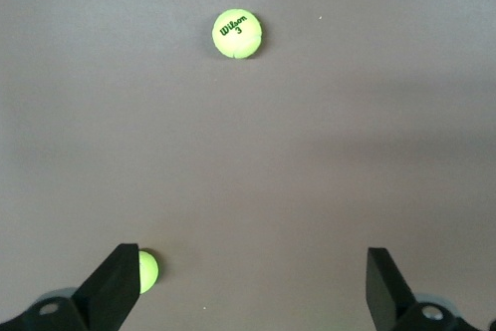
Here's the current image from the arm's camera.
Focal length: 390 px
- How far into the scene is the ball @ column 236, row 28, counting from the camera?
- 52.0 cm.
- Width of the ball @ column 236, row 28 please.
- 6.8 cm.
